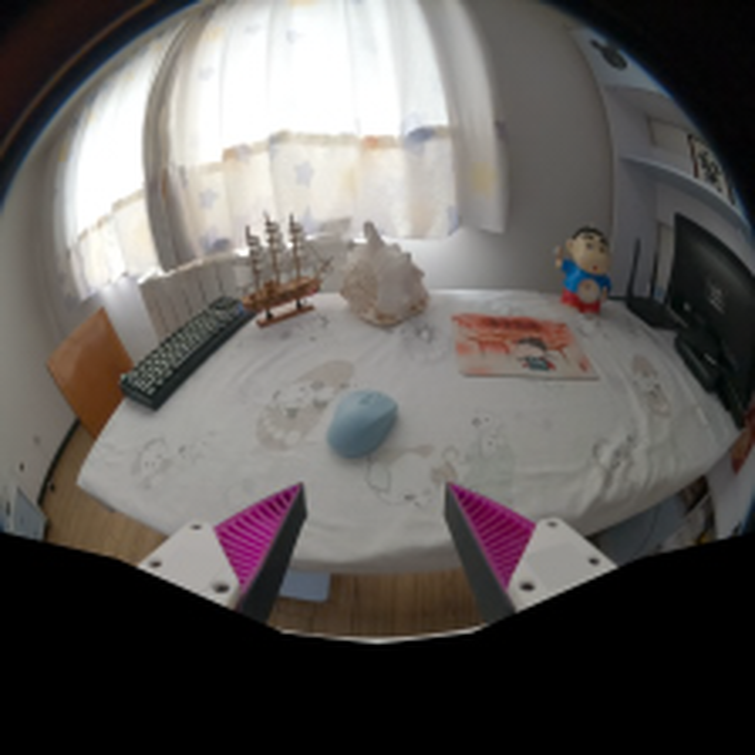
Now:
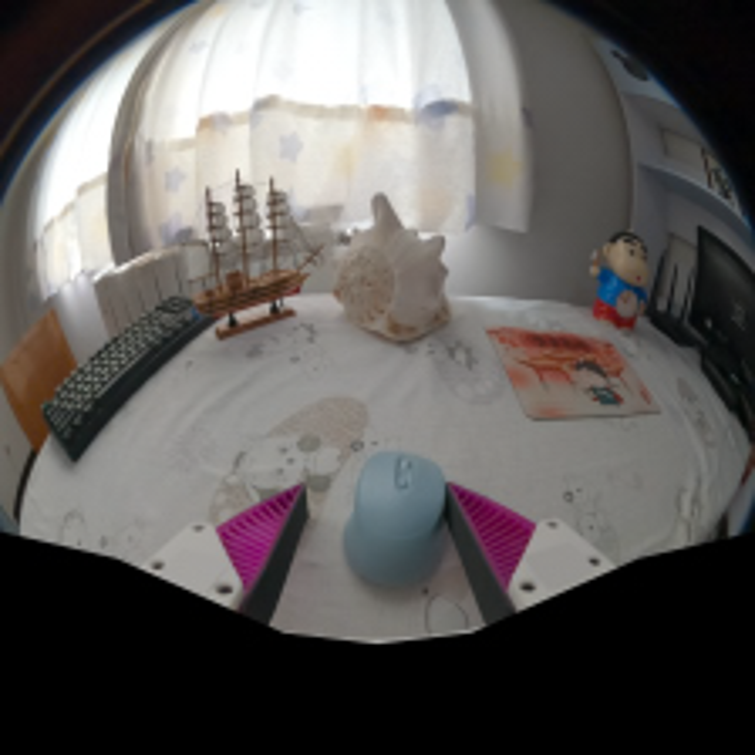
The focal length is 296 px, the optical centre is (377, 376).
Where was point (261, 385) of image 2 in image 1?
[290, 355]
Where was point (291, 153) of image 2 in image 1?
[305, 179]
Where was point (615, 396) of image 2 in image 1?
[547, 363]
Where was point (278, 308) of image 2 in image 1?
[301, 305]
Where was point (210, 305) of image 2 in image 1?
[254, 305]
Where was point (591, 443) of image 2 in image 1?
[508, 392]
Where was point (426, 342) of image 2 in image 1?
[402, 325]
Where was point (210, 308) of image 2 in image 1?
[254, 307]
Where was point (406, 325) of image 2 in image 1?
[387, 314]
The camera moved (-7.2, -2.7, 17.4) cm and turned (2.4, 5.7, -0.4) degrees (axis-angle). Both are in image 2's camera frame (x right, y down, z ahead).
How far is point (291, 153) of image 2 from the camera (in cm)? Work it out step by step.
Same point in image 1: (305, 179)
Lens distortion: too large to triangulate
Depth ≈ 49.4 cm
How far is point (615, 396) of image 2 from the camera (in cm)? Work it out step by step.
Same point in image 1: (547, 363)
Lens distortion: too large to triangulate
Depth ≈ 29.5 cm
